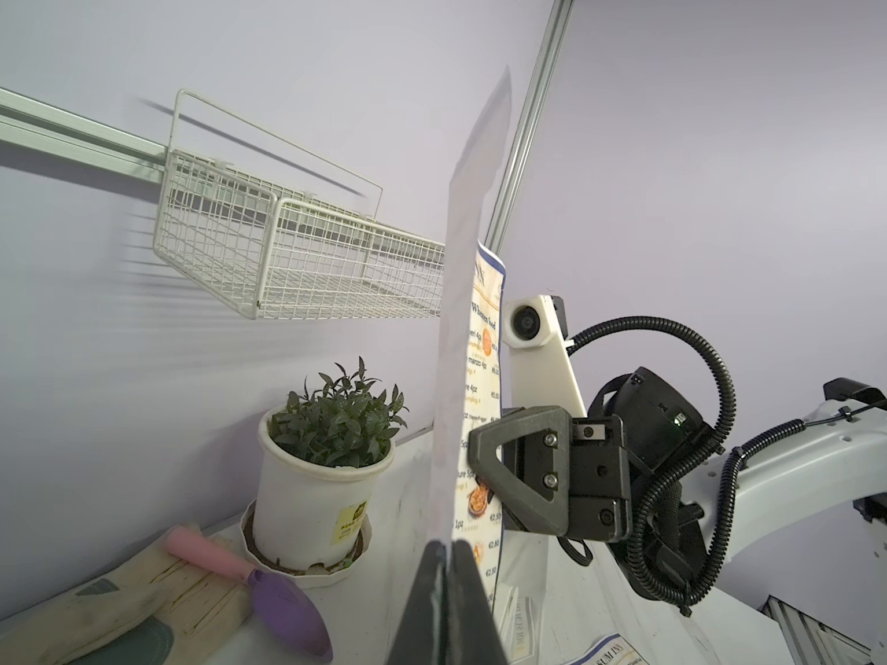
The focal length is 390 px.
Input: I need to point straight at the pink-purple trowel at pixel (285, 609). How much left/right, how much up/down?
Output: Left 16.5 centimetres and down 30.7 centimetres.
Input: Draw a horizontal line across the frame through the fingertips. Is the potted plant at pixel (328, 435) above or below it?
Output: Above.
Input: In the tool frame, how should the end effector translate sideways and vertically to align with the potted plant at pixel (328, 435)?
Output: Left 14.1 centimetres and down 20.1 centimetres.
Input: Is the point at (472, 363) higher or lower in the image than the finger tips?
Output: Higher.
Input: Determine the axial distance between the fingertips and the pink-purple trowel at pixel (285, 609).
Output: 17.1 centimetres.
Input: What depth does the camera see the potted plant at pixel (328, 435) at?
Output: 44.3 centimetres.
